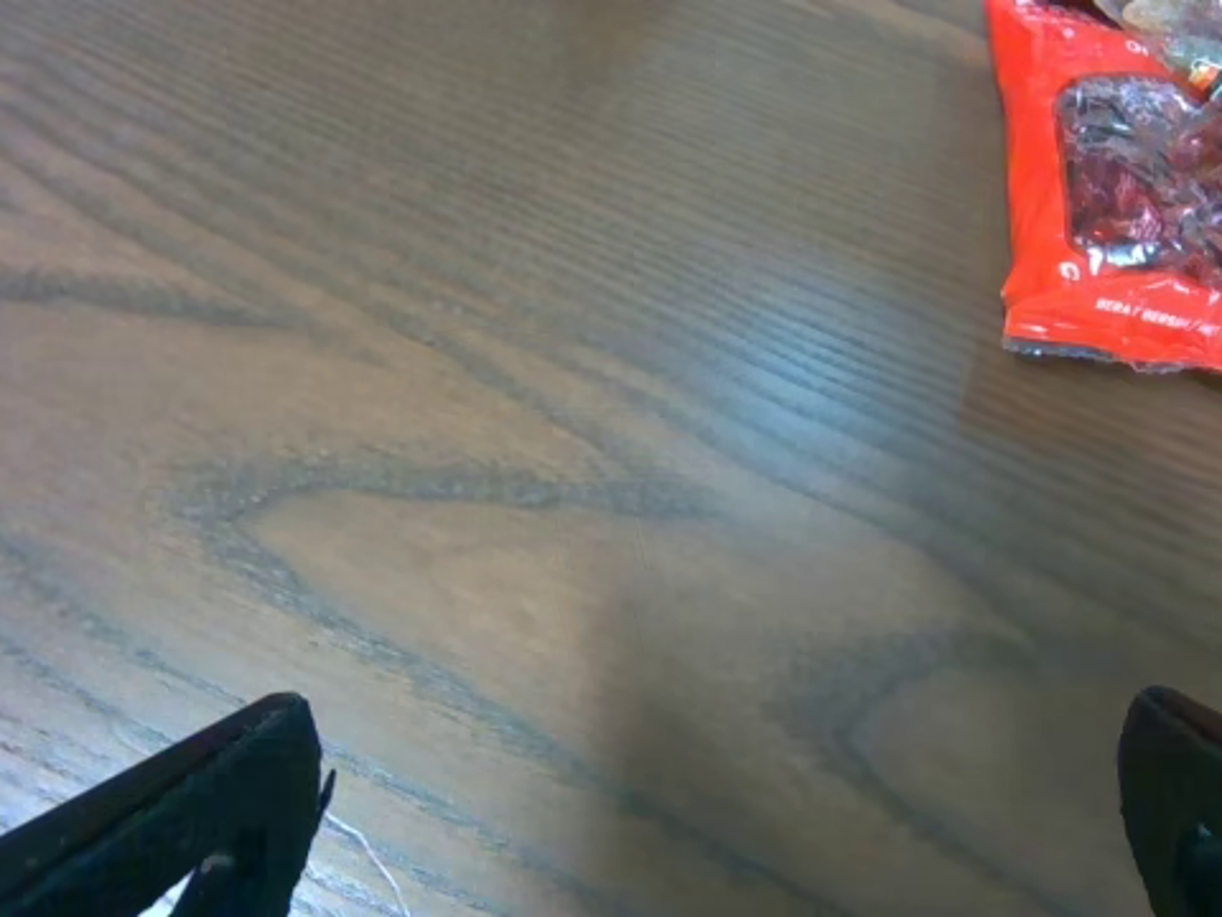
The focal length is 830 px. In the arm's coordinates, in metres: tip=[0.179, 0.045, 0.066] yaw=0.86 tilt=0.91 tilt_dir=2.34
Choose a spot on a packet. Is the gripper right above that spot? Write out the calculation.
Packet: at (1187, 238)
Going straight down, the gripper lands at: (661, 808)
Gap right in the picture: about 0.125 m
Gap up in the picture: about 0.132 m
Picture right, in the arm's axes = (cos(yaw), sin(yaw)) = (cos(0.86), sin(0.86)) = (0.652, 0.758)
Picture up, in the arm's axes = (-sin(yaw), cos(yaw)) = (-0.758, 0.652)
Move = gap right * picture right + gap up * picture up = 0.125 * (0.652, 0.758) + 0.132 * (-0.758, 0.652) = (-0.019, 0.181) m
New position = tip + move = (0.179, 0.045) + (-0.019, 0.181) = (0.160, 0.226) m
Length of the move = sqrt((-0.019)^2 + 0.181^2) = 0.182 m
Lined up (within 0.02 m)? 0.182 >= 0.02, so no
